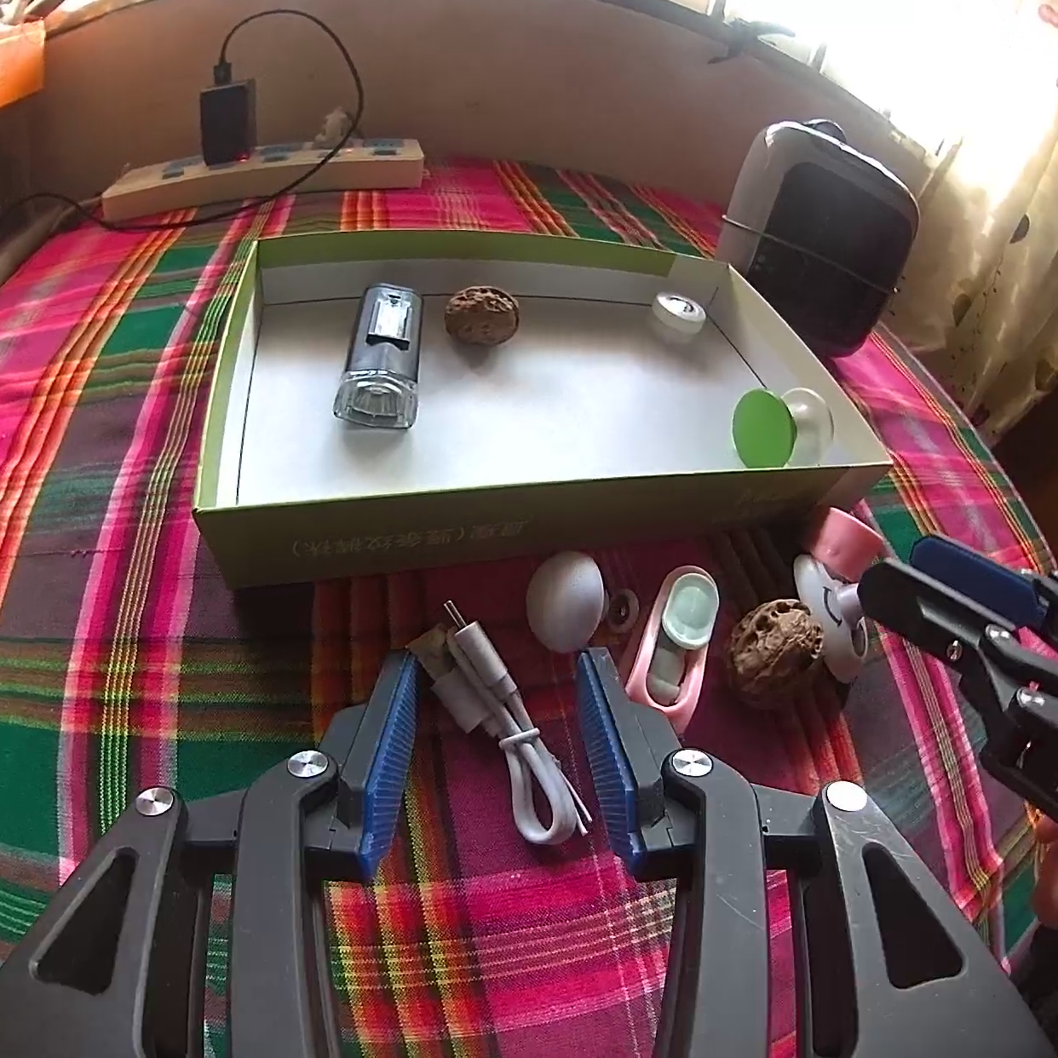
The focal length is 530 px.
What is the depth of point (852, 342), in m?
0.256
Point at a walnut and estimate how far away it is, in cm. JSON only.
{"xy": [779, 641], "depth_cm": 12.2}
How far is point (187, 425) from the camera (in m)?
0.164
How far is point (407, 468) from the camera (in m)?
0.165
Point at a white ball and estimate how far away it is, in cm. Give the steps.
Position in the image: (566, 595)
Edges: (566, 552), (566, 652)
Size in the image = 652 − 552 = 100 px
Actual size ≈ 2.5 cm
Depth = focal length × actual size / size in the image = 530 × 2.5 / 100 = 13.2 cm
